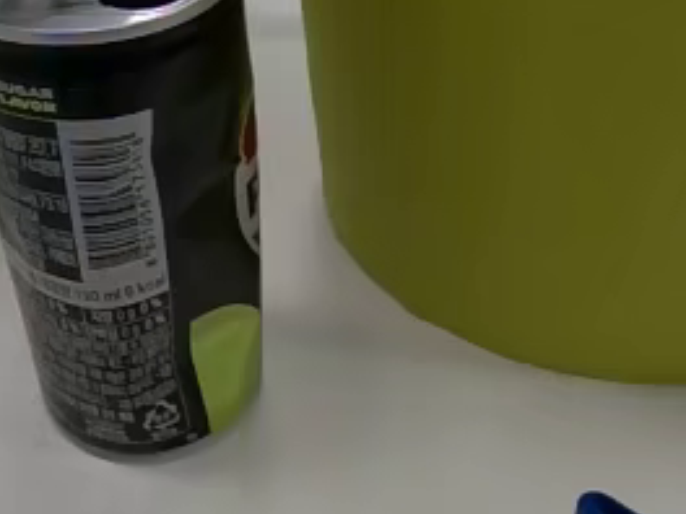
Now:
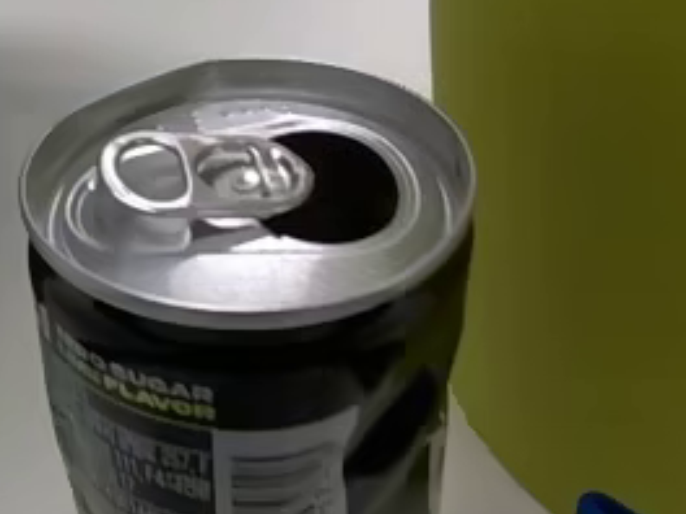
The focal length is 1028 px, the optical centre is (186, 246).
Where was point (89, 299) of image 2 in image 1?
out of view
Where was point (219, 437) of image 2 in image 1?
[60, 126]
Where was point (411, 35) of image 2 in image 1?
out of view
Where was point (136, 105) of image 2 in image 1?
out of view
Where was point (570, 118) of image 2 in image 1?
out of view
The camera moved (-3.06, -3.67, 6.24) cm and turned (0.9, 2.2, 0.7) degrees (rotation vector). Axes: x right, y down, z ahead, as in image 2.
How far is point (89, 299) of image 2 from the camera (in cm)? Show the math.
In image 1: out of view, so can't triangulate
Estimated depth ≈ 10.4 cm
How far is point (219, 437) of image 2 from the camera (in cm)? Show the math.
In image 1: (60, 126)
Lens distortion: small
Without the rotation = (60, 126) rotated by (-0.9, -2.2, -0.7) degrees = (19, 144)
Disparity in y = 144 - 437 = -293 px
Pixels from centre = 144 - 246 = -102 px
Depth = (focal length · move down - pixels from centre · move ahead) / disparity = (1028 · (-3.67) - (-102) · 6.24) / (-293) = (-3772.76 - (-636.48)) / (-293) = -3136.28 / (-293) = 10.7 cm
